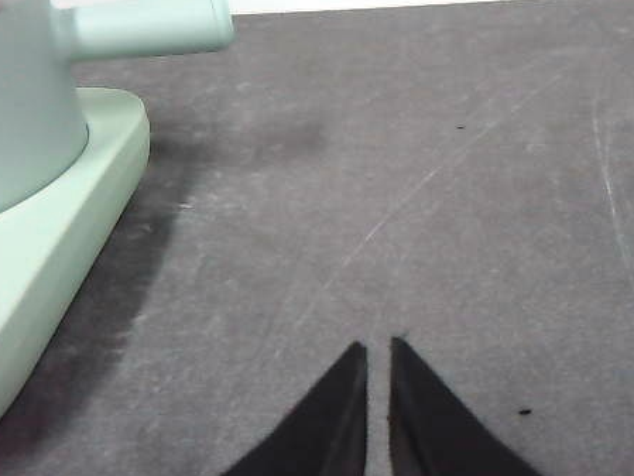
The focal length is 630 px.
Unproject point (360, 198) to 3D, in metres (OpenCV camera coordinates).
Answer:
(0.026, -0.024, 0.377)

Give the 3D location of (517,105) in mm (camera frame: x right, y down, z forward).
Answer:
(149, -99, 459)

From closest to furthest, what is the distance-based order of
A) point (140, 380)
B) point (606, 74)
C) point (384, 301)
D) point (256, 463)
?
point (256, 463) → point (140, 380) → point (384, 301) → point (606, 74)

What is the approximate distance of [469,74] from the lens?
20.19 inches

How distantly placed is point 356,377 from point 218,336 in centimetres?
19.9

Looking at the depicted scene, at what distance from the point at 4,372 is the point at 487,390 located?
0.180m

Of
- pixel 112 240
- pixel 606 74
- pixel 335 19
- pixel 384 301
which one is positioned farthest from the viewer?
pixel 335 19

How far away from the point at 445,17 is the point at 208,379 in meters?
0.487

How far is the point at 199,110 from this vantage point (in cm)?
49.6

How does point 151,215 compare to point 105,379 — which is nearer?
point 105,379

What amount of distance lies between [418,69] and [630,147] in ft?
0.645

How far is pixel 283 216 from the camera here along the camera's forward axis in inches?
14.53

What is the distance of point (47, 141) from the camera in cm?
30.5

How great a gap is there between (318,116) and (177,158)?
0.352 ft

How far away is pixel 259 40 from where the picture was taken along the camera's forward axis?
615mm

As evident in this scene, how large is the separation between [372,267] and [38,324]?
15.1 centimetres

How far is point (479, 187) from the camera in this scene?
0.376m

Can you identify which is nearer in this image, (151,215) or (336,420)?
(336,420)

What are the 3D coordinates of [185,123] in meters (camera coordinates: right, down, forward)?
(-0.097, -0.085, 0.479)

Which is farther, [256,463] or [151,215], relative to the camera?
[151,215]

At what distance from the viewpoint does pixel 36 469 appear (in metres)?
0.251

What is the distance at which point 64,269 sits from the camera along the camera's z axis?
27.8cm

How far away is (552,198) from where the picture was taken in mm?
359
